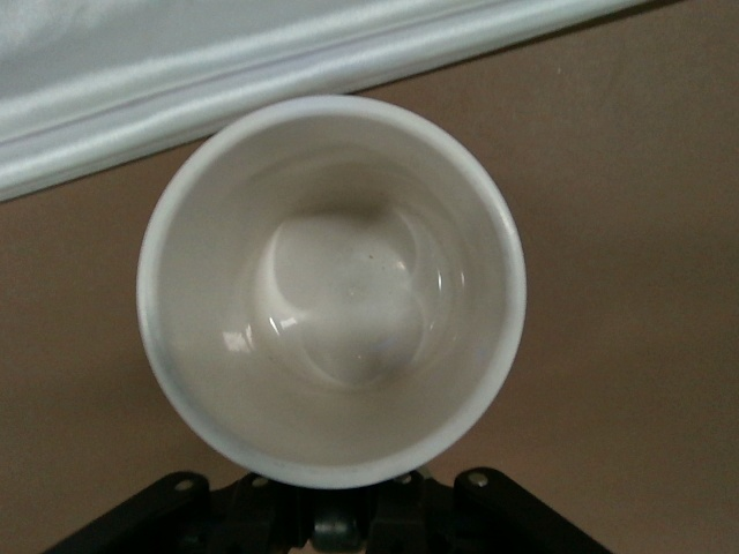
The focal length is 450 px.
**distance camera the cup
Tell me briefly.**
Approximately 18.7 centimeters.

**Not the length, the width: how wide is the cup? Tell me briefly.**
Somewhere near 10.6 centimeters.

